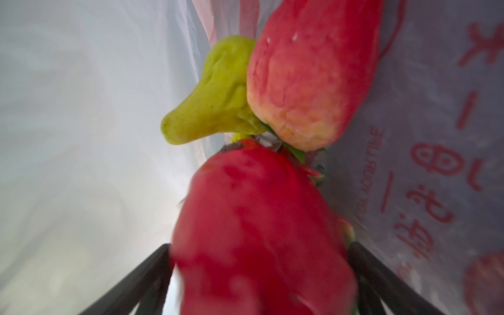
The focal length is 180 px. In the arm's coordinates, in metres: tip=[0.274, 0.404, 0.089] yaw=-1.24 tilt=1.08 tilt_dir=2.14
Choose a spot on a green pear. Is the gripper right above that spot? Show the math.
Green pear: pixel (214, 110)
Spot straight below the gripper: (343, 198)
Offset right in the picture ≈ -0.061 m
Offset up in the picture ≈ 0.051 m
Picture right, in the arm's axes = (cos(yaw), sin(yaw)) = (cos(-1.24), sin(-1.24)) = (0.325, -0.946)
Picture up, in the arm's axes = (-sin(yaw), cos(yaw)) = (0.946, 0.325)
Move = offset right × picture right + offset up × picture up = -0.061 × (0.325, -0.946) + 0.051 × (0.946, 0.325) = (0.028, 0.074) m
New position = tip + move = (0.274, 0.404) + (0.028, 0.074) = (0.302, 0.478) m
Distance to move = √(0.028² + 0.074²) = 0.079 m
Lined up (within 0.02 m)? 0.079 ≥ 0.02, so no
